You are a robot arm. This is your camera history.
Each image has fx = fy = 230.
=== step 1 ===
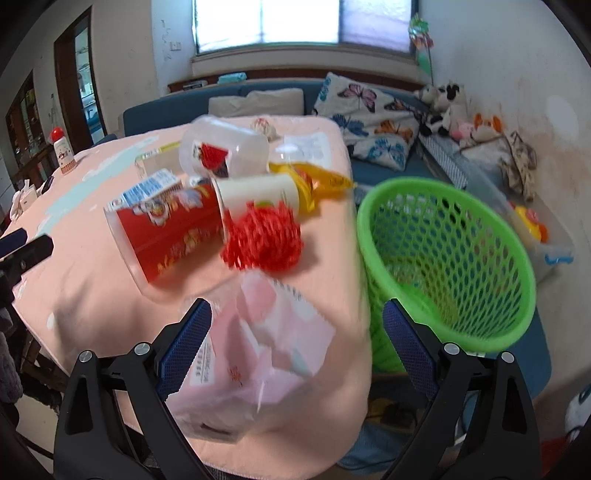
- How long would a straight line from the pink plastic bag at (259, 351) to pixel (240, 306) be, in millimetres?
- approx. 37 mm
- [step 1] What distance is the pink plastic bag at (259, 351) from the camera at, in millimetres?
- approx. 103 mm
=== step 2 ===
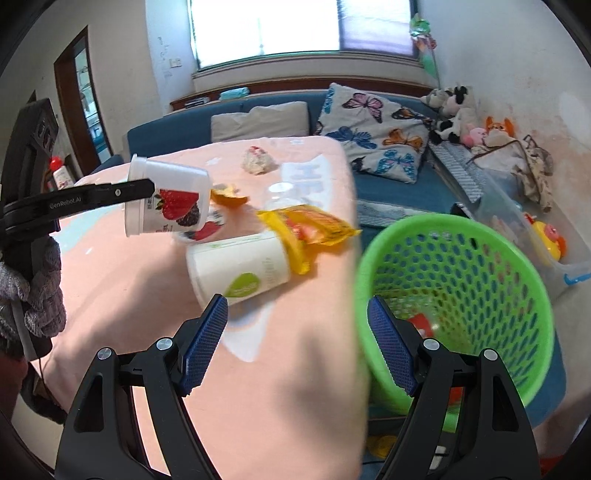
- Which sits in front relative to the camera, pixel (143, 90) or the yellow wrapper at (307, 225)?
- the yellow wrapper at (307, 225)
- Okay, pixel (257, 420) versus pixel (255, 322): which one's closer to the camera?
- pixel (257, 420)
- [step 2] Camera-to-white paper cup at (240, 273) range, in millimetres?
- approx. 182 mm
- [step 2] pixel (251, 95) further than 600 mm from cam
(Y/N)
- Y
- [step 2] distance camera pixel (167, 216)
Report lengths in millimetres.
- approx. 199 mm
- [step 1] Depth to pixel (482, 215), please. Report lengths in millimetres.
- approx. 275 mm
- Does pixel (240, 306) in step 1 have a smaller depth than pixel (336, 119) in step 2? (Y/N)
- Y
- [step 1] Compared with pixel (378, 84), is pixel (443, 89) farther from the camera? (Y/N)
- N
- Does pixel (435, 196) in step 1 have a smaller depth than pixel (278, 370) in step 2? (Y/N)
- N
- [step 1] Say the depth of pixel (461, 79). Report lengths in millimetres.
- approx. 811 mm
